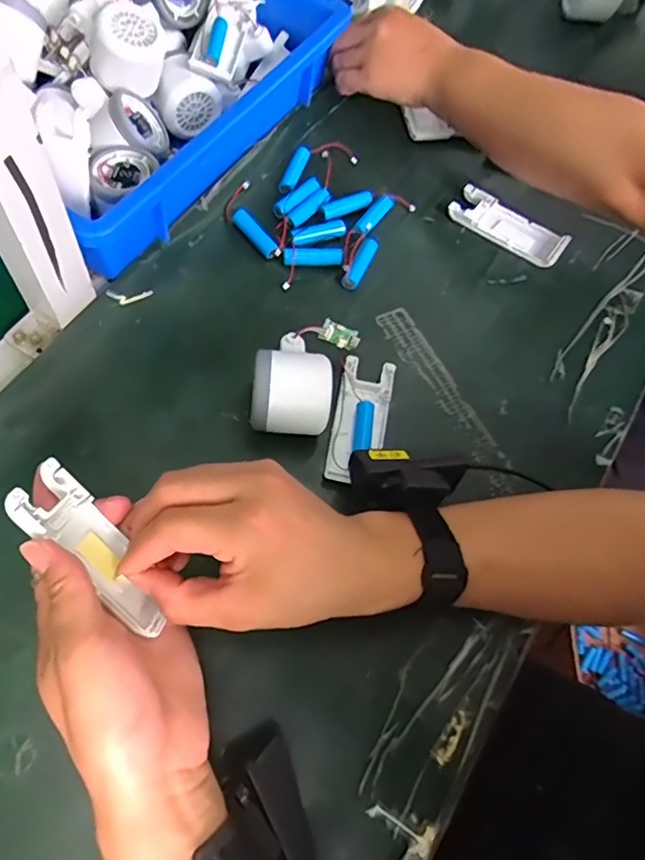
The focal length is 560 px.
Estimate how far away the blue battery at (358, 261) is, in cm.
47.7
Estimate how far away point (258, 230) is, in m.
0.479
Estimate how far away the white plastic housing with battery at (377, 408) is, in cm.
42.3
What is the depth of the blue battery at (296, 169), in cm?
51.6
